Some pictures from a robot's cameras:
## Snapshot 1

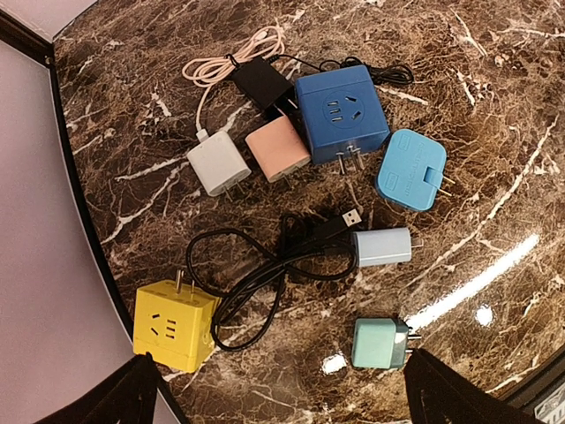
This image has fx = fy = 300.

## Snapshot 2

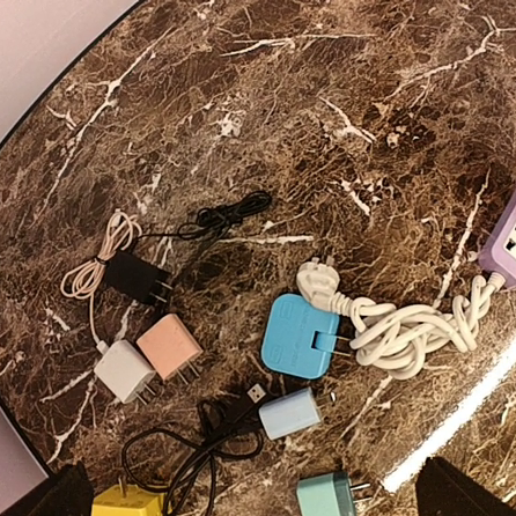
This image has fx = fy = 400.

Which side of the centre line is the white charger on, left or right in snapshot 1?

right

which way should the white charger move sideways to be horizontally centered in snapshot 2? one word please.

right

